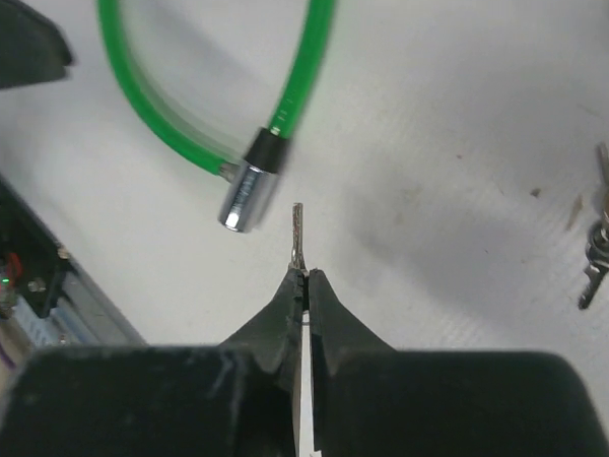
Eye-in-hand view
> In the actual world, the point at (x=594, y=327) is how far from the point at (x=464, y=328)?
I get 5.1 cm.
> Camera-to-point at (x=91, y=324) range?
Maybe 33.5 cm.
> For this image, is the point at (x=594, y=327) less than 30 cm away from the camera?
Yes.
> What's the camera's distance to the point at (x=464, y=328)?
Looks like 18.3 cm.
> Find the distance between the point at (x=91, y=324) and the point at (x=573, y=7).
Looks like 37.9 cm.
